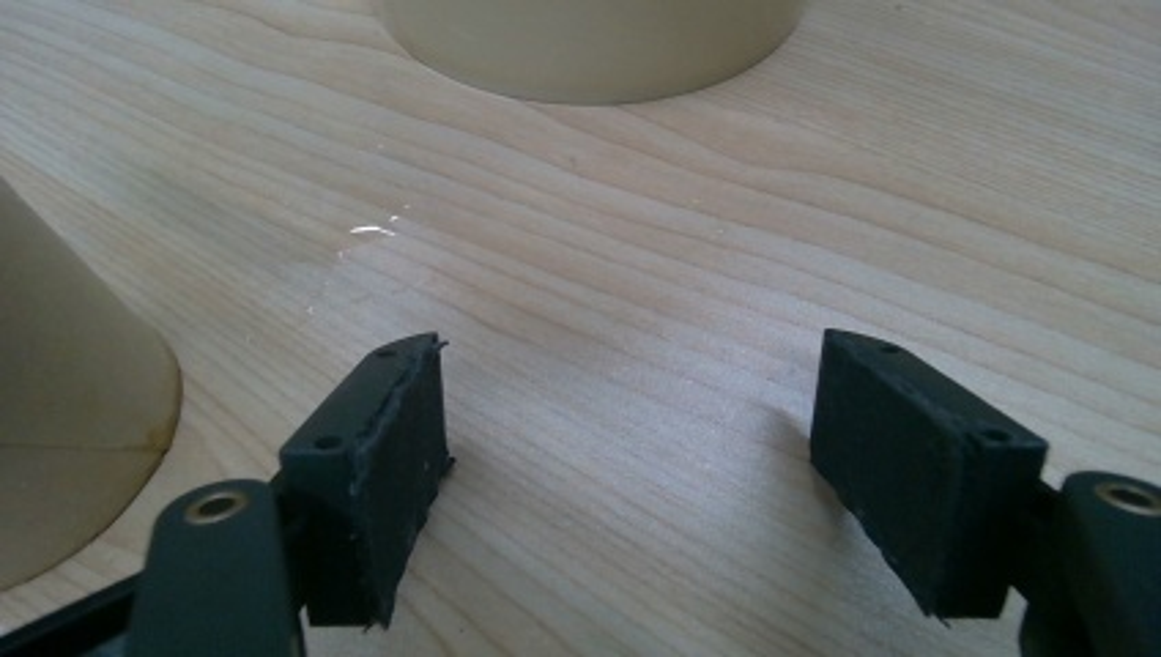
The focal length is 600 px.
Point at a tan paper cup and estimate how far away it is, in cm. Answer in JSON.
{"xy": [557, 50], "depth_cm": 14.0}
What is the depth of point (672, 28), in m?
0.138
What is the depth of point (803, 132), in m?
0.147
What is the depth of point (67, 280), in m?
0.087
